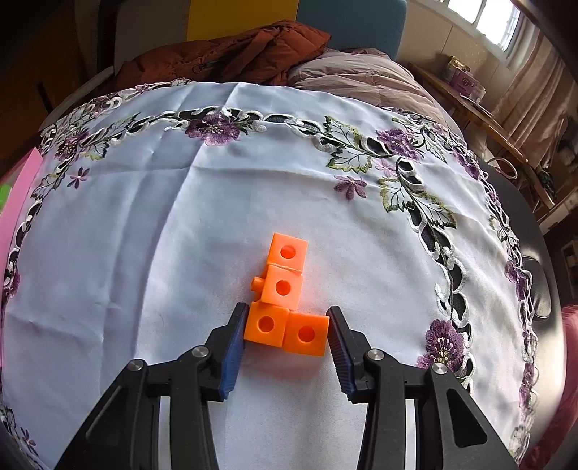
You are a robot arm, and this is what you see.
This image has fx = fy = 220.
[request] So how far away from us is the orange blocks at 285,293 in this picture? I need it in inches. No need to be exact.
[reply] roughly 4 in
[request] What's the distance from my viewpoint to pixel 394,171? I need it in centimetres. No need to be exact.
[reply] roughly 19 cm
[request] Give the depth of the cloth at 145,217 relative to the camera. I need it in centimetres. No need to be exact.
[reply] roughly 14 cm
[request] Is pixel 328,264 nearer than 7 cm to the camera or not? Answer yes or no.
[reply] no
